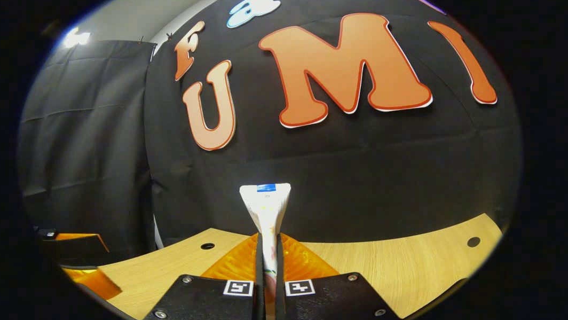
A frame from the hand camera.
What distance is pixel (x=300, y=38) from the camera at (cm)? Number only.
30.9
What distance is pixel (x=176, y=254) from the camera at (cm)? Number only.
39.0
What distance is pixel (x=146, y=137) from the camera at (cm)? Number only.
61.0
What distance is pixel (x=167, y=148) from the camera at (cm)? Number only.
60.7
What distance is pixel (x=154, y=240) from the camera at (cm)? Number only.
59.1
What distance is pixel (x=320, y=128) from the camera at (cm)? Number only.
35.5
